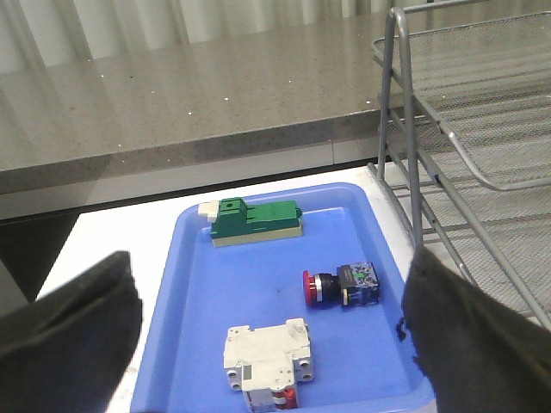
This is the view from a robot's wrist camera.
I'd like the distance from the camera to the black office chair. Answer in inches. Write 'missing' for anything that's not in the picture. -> missing
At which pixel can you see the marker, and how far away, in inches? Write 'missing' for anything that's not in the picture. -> missing
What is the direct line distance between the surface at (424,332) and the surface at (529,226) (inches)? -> It's about 19.0 inches.
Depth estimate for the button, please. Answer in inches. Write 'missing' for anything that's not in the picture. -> About 17.3 inches.
